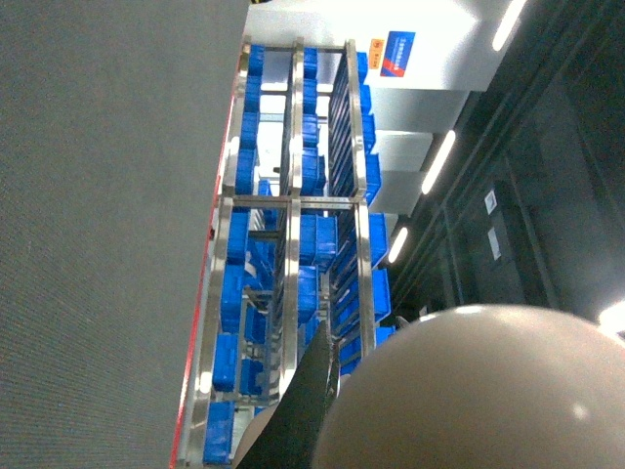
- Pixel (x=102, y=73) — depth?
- About 30.6 cm from the camera.
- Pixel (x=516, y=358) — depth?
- About 6.6 cm from the camera.
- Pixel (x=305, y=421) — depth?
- About 8.1 cm from the camera.
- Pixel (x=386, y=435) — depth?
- About 6.7 cm from the camera.
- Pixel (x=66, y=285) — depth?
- About 27.4 cm from the camera.
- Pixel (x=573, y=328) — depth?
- About 7.2 cm from the camera.
